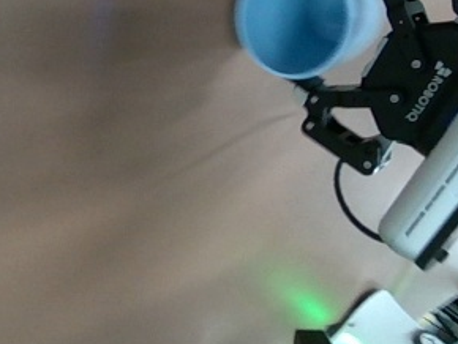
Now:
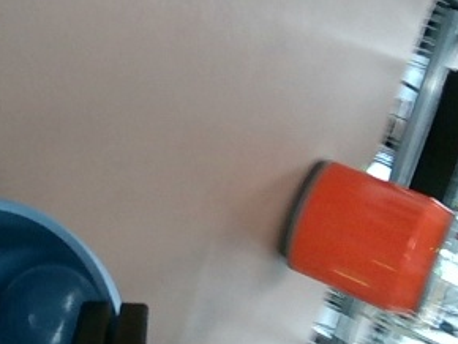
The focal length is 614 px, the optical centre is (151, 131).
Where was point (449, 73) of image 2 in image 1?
out of view
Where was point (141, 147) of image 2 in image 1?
out of view
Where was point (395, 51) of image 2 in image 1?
out of view
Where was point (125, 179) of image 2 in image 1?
out of view
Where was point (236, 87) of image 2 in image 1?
out of view
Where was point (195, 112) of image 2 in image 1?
out of view
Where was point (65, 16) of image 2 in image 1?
out of view
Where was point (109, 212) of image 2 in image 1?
out of view
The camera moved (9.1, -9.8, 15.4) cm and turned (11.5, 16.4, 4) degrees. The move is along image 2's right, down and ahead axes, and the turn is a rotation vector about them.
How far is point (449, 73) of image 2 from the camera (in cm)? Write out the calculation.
Match in image 1: out of view, so can't triangulate
Estimated depth ~ 172.7 cm
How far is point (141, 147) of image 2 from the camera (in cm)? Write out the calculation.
Match in image 1: out of view, so can't triangulate
Estimated depth ~ 48.5 cm
